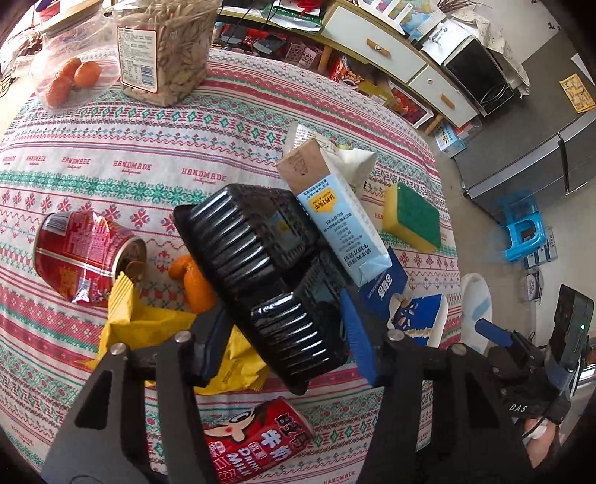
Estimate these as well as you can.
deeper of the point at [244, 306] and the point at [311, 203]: the point at [311, 203]
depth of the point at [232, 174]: 200 mm
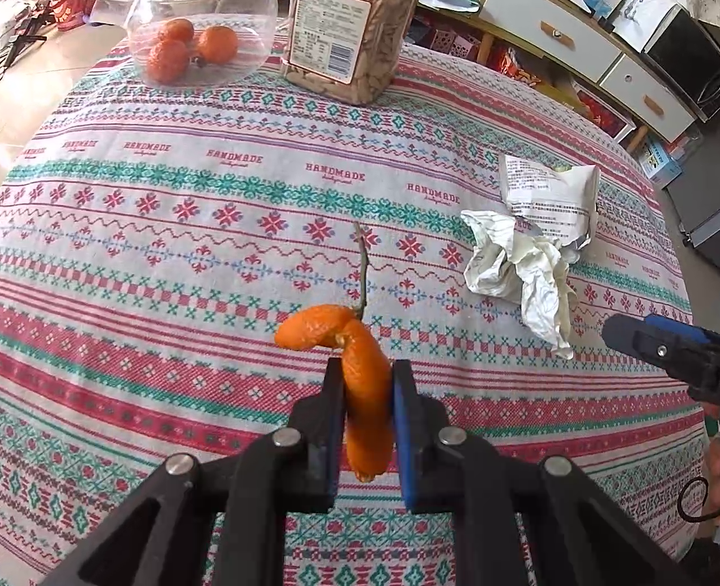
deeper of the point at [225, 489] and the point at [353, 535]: the point at [353, 535]
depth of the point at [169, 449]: 141 mm
